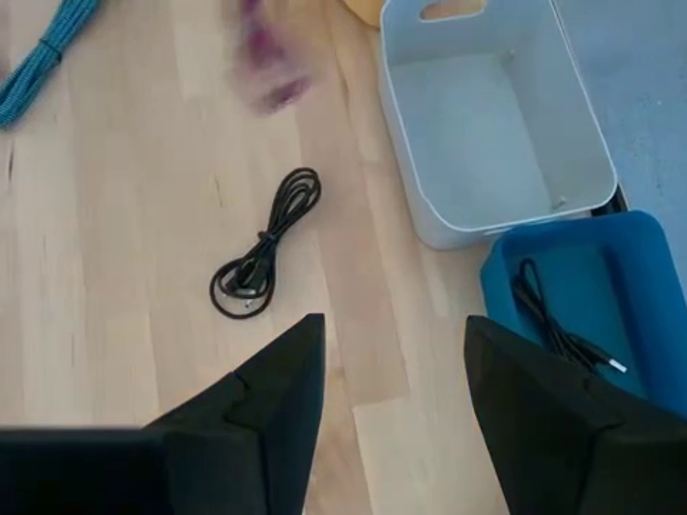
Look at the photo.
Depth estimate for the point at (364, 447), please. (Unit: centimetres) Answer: 34.7 centimetres
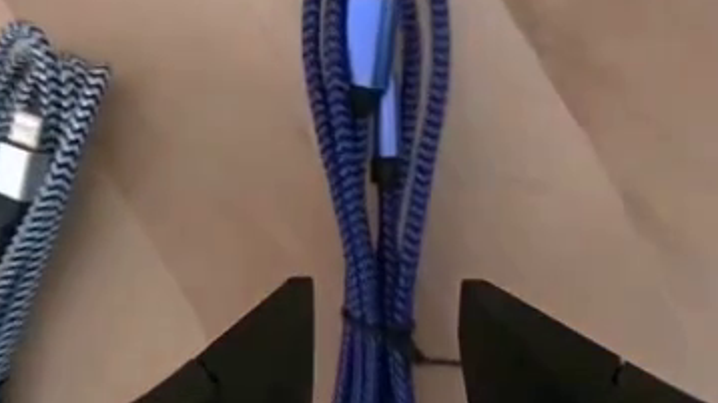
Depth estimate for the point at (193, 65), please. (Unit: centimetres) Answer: 14.0 centimetres
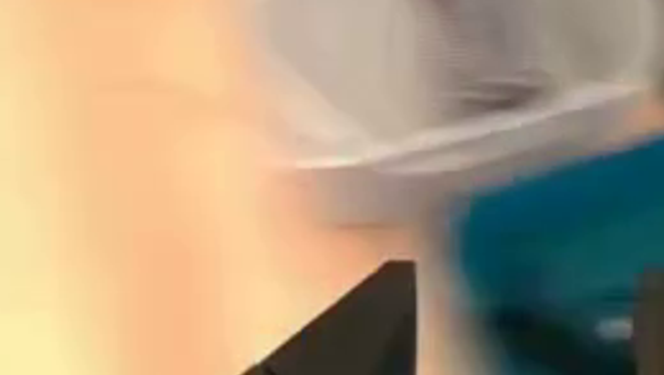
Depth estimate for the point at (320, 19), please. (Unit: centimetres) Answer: 33.6 centimetres
